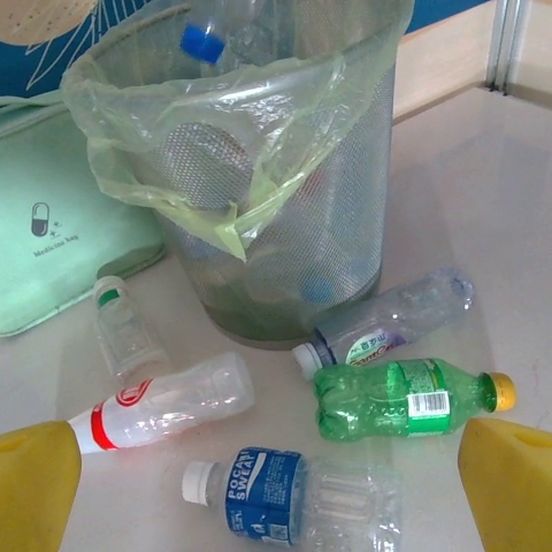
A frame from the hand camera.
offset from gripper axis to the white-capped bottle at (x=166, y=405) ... 8.4 centimetres to the left / 19.5 centimetres down
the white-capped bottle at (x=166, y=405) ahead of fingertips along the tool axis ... 22.9 centimetres
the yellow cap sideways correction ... 19.4 centimetres to the right
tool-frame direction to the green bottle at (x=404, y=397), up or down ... down
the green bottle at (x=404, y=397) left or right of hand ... right
